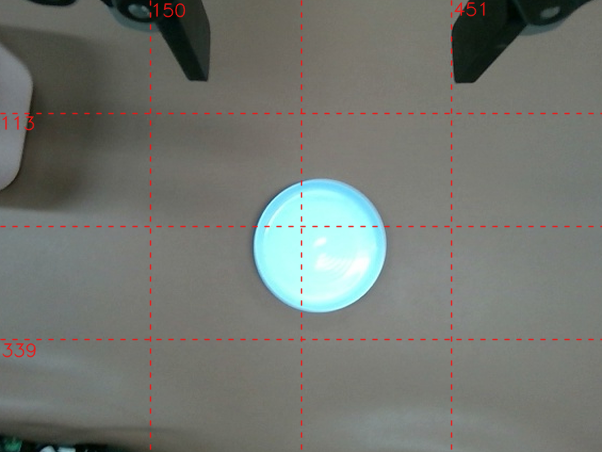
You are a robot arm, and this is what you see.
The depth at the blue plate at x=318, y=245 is 59 centimeters.
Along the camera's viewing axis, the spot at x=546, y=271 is 62 centimeters out.
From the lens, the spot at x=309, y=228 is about 59 centimeters away.
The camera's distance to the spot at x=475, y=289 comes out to 61 centimeters.
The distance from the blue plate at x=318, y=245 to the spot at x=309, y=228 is 3 centimeters.
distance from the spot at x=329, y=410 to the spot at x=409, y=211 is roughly 31 centimeters
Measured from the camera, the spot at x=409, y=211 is 61 centimeters away.
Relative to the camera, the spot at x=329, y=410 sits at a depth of 59 centimeters.
